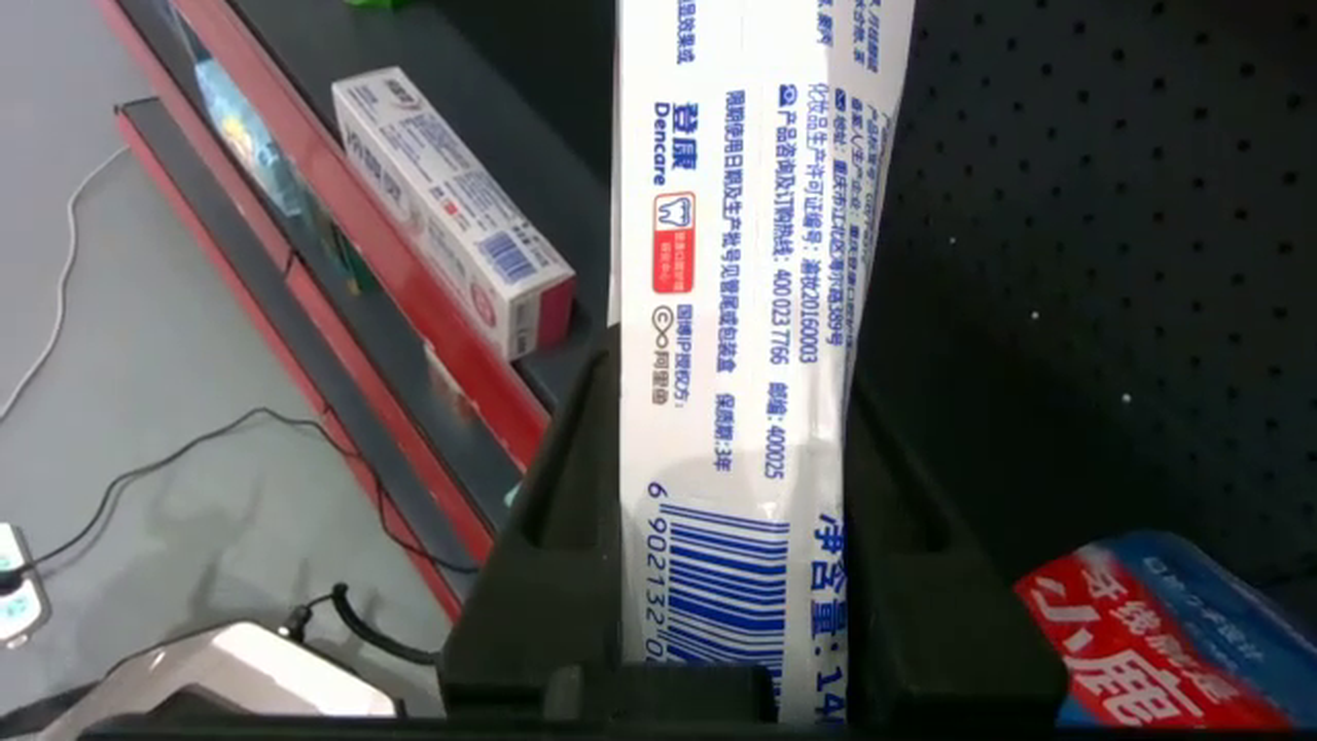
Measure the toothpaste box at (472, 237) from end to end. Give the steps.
Physical size ≈ 20.0 cm
Opposite edges: (340, 82), (559, 339)
Size in pixels = √((559 − 340)² + (339 − 82)²) = 338 px
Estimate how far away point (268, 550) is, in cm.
119.4
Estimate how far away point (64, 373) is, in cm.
133.0
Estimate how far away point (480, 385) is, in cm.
41.0
